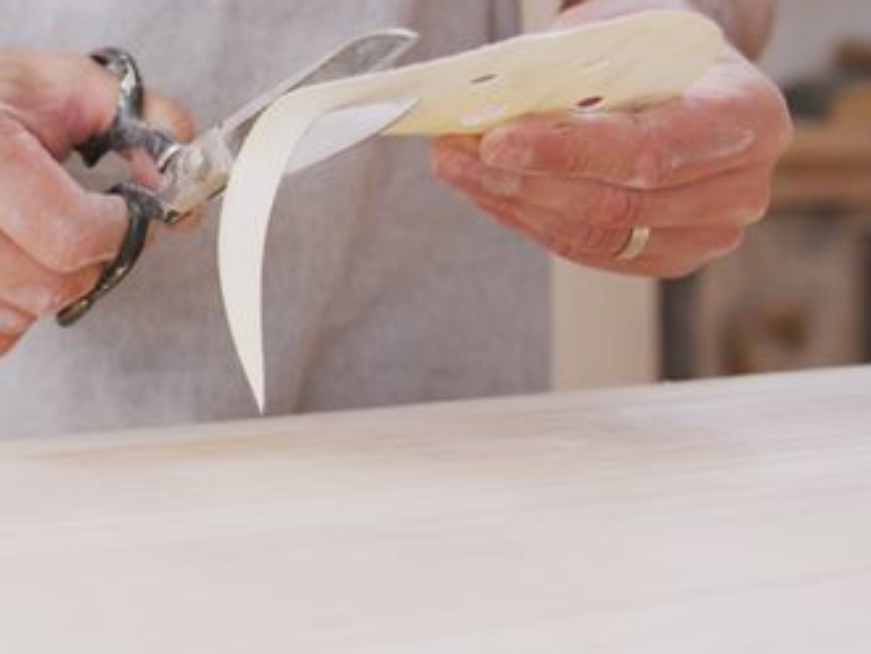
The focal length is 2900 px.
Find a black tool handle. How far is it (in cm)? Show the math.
Position in the image: (128, 191)
Edges: (86, 313), (133, 59)
Apparent size = sqrt((133 - 86)^2 + (313 - 59)^2) = 258 px
Real size: about 8.8 cm
Depth = focal length * real size / apparent size = 2900 * 8.8 / 258 = 98.9 cm
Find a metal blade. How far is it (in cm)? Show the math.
Position in the image: (229, 136)
Edges: (160, 194), (414, 43)
Apparent size = sqrt((414 - 160)^2 + (194 - 43)^2) = 295 px
Real size: about 9.6 cm
Depth = focal length * real size / apparent size = 2900 * 9.6 / 295 = 94.4 cm
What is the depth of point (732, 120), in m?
1.03
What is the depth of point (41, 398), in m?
1.13
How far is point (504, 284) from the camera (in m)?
1.23
